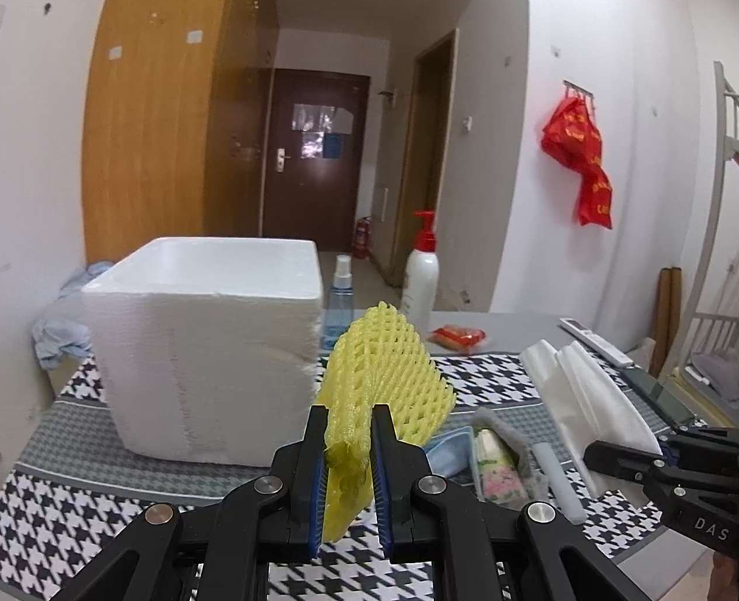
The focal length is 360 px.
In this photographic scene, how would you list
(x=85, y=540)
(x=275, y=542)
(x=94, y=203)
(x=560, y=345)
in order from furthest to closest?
(x=94, y=203) > (x=560, y=345) > (x=85, y=540) > (x=275, y=542)

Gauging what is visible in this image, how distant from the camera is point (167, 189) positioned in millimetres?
1225

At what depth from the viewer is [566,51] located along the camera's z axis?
118.0 centimetres

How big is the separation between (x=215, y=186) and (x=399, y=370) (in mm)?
1596

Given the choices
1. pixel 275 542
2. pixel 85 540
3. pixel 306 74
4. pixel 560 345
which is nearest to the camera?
pixel 275 542

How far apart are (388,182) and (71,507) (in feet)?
10.988

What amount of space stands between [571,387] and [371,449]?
151 millimetres

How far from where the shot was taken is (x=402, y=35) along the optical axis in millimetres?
2844

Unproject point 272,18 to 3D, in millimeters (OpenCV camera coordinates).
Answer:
(-791, -2504, 2349)

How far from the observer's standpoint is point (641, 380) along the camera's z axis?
1.572 ft

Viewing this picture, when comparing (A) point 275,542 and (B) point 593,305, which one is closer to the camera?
(A) point 275,542

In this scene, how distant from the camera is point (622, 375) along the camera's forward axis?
502mm

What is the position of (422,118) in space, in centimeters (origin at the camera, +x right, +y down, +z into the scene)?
(44.5, -146.7, 261.3)

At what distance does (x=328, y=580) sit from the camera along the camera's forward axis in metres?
0.188

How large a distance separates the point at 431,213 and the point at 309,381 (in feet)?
0.938

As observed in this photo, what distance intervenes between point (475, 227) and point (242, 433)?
1687mm

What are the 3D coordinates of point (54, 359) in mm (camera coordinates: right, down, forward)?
(-1032, 177, 825)

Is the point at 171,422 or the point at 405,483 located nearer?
the point at 405,483

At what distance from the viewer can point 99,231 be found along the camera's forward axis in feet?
3.963

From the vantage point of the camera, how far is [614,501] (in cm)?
25.7

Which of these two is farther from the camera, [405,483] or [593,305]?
[593,305]

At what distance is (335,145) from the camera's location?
3613 millimetres

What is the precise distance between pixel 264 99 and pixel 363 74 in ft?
3.787
